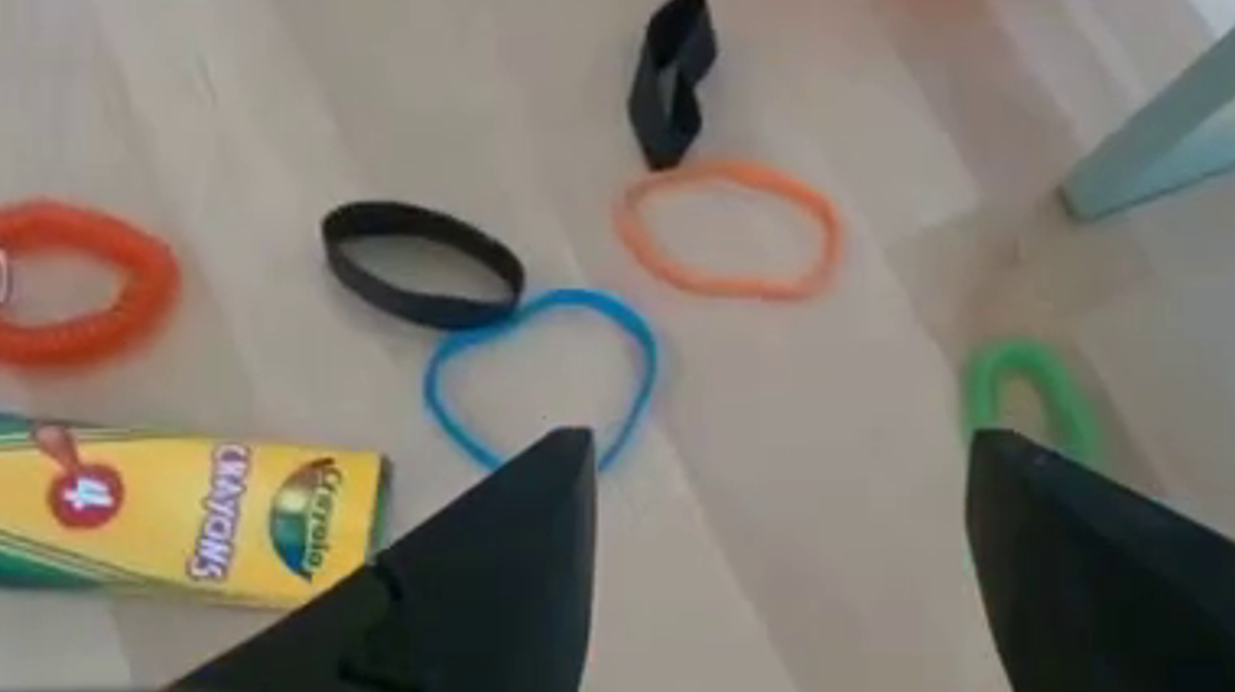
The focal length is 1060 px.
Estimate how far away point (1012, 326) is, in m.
0.340
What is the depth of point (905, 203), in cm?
34.6
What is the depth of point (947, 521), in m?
0.308
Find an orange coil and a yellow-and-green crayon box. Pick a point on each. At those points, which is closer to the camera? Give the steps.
Orange coil: at (27, 225), depth ≈ 26.4 cm
Yellow-and-green crayon box: at (21, 501), depth ≈ 23.0 cm
Depths: 23.0 < 26.4
Answer: yellow-and-green crayon box
